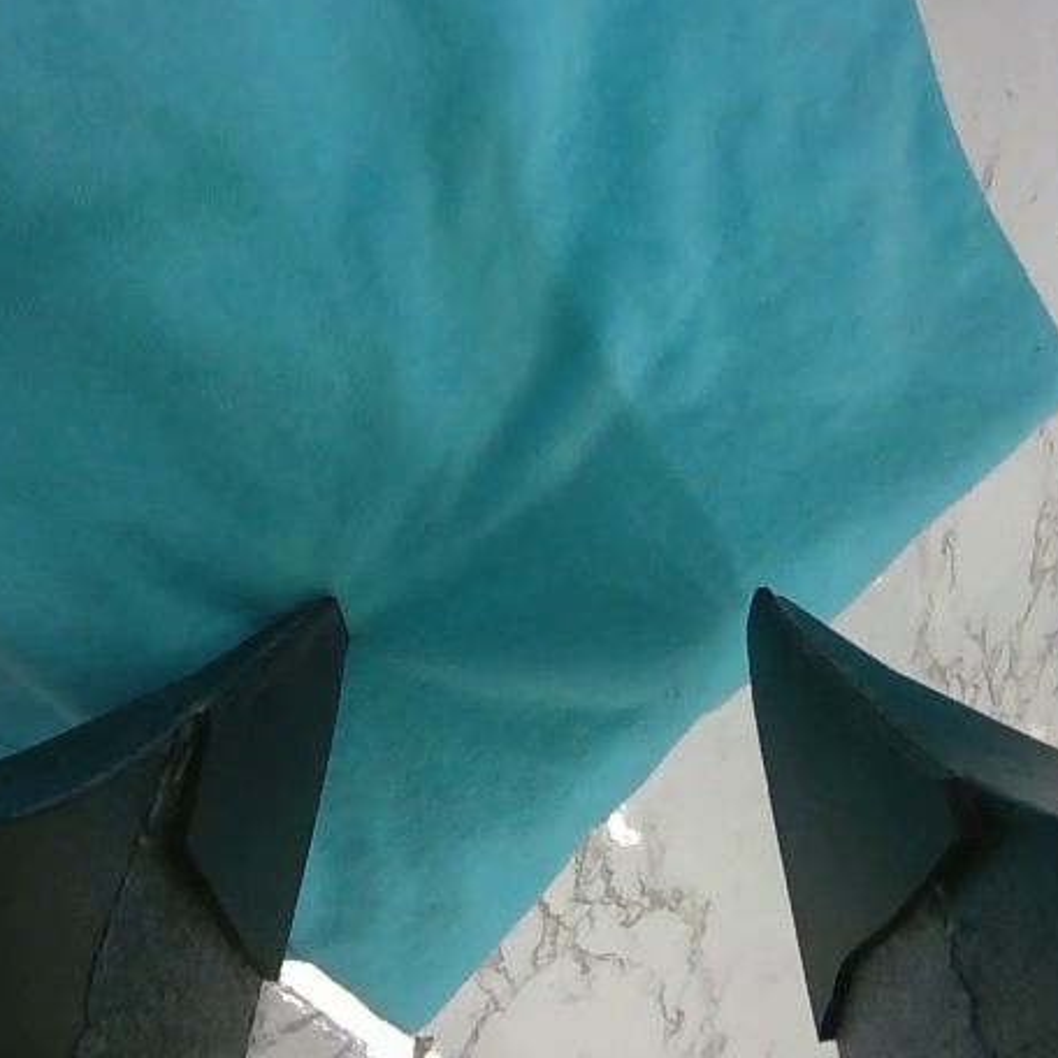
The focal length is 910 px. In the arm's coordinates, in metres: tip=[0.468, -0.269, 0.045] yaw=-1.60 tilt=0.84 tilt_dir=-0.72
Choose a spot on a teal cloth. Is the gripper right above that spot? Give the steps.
Teal cloth: pixel (527, 302)
Going straight down, the gripper lands at: (524, 610)
Error right in the picture ≈ 0.005 m
Error up in the picture ≈ 0.050 m
Picture right, in the arm's axes = (cos(yaw), sin(yaw)) = (cos(-1.60), sin(-1.60)) = (-0.029, -1.000)
Picture up, in the arm's axes = (-sin(yaw), cos(yaw)) = (1.000, -0.029)
Move = error right * picture right + error up * picture up = 0.005 * (-0.029, -1.000) + 0.050 * (1.000, -0.029) = (0.050, -0.006) m
Goal = tip + move = (0.468, -0.269) + (0.050, -0.006) = (0.518, -0.275) m
Distance to move = sqrt(0.050^2 + (-0.006)^2) = 0.050 m
Lined up (within 0.02 m)? 0.050 >= 0.02, so no
